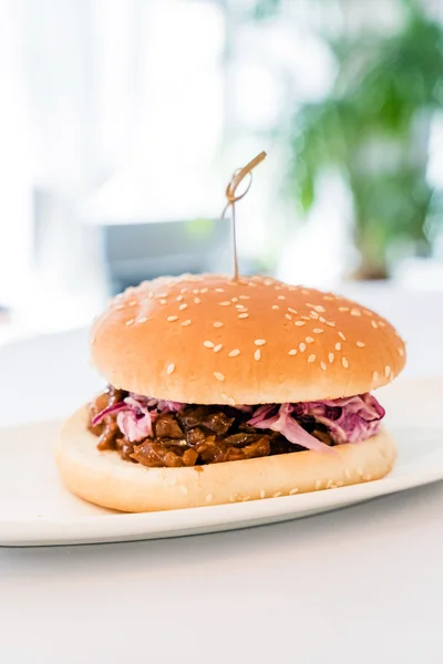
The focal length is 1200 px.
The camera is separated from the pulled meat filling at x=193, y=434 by 418 mm.
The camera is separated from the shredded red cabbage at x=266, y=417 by 424 mm.
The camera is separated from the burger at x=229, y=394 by 407 mm.
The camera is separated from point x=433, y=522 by 404 mm.
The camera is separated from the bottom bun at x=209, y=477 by 403 mm.
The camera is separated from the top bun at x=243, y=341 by 415 mm.
